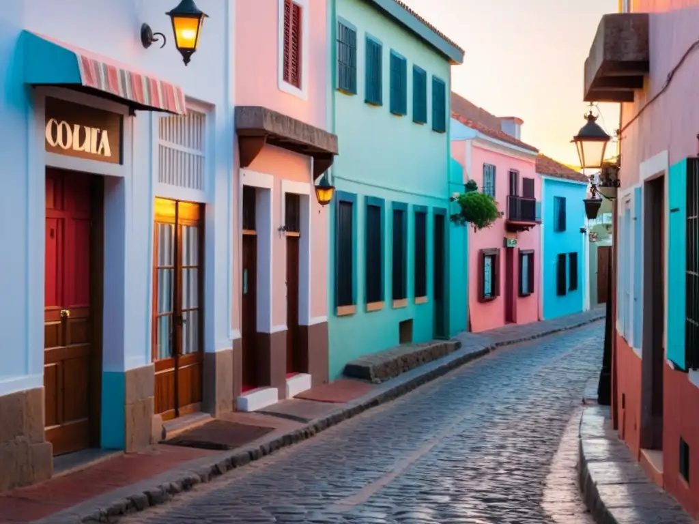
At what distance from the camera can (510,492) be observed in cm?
1040

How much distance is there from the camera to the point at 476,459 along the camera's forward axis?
483 inches

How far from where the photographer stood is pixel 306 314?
58.2 ft

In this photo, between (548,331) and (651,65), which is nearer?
(651,65)

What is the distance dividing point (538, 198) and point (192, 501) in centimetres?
3335

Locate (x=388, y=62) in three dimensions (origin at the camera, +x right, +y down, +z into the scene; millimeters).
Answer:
(767, -3900, 22781)

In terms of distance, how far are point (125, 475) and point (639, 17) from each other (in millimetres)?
6113

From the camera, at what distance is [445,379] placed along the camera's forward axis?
69.1 ft

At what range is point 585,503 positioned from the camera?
9.87 m

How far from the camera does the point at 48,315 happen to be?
10.4 meters

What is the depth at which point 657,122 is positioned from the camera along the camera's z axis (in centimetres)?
983

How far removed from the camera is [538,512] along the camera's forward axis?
31.1 ft

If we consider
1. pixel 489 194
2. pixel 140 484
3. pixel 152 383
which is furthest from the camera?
pixel 489 194

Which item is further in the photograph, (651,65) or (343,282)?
(343,282)

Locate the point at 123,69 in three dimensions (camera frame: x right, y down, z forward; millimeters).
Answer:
(-1975, -1688, 10211)

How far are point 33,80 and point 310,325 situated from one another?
29.6 ft

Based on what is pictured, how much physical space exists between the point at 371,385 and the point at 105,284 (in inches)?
313

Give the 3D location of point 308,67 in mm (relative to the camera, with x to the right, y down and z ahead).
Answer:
(-623, -2990, 17891)

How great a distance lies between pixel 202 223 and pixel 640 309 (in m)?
5.63

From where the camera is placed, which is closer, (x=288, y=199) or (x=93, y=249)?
(x=93, y=249)

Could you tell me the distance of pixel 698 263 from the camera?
7418 mm

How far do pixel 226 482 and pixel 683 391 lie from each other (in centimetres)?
448

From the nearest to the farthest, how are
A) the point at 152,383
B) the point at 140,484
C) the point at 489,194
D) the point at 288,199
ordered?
the point at 140,484
the point at 152,383
the point at 288,199
the point at 489,194
